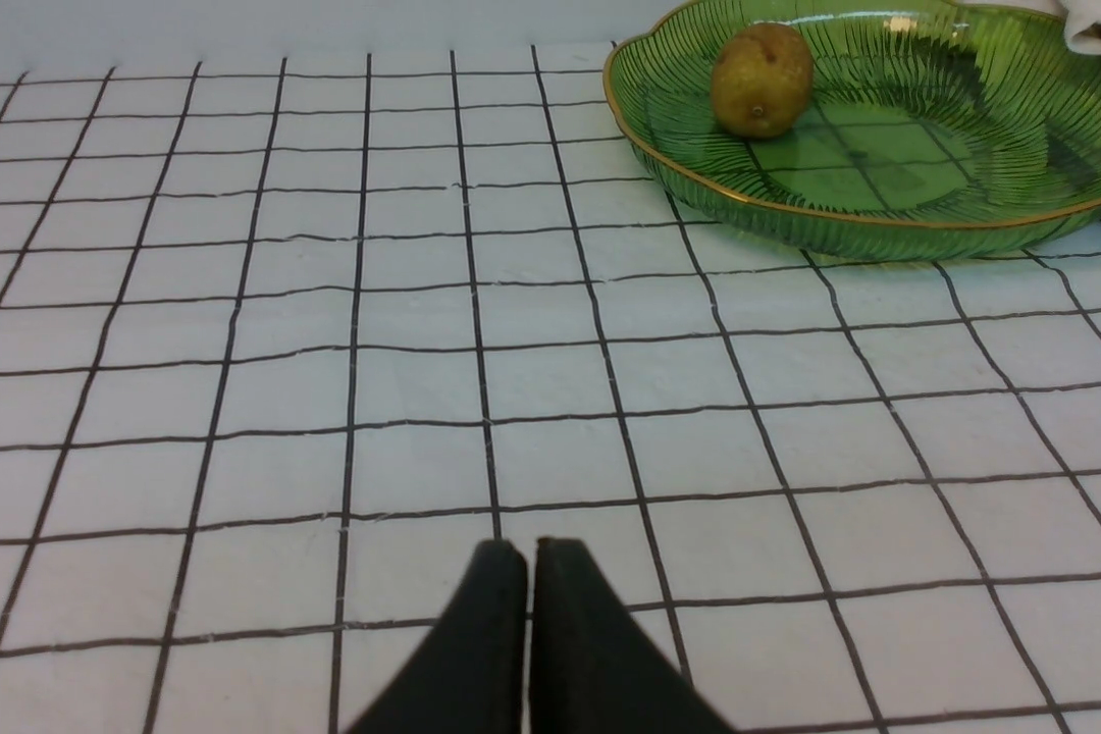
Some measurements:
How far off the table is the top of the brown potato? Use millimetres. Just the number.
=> 49
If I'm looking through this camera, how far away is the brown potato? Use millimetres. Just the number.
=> 438
